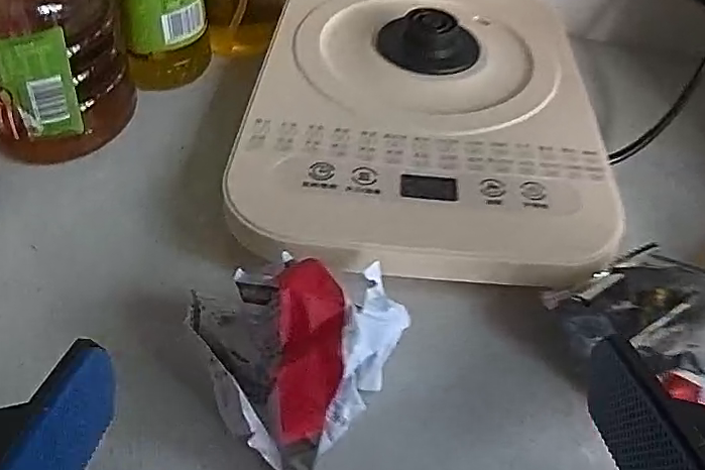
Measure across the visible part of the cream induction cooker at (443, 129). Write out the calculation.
Real span ≈ 16.9 cm
Edges: (246, 110), (603, 146)
Span in the image = sqrt((603 - 246)^2 + (146 - 110)^2) = 359 px
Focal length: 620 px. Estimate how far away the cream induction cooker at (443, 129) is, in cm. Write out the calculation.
Distance = focal length * real span / span in the image = 620 * 16.9 / 359 = 29.2 cm
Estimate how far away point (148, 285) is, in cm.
24.5
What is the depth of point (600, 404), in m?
0.104
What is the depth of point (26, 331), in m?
0.223
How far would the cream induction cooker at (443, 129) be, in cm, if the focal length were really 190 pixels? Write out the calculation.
Distance = focal length * real span / span in the image = 190 * 16.9 / 359 = 8.9 cm
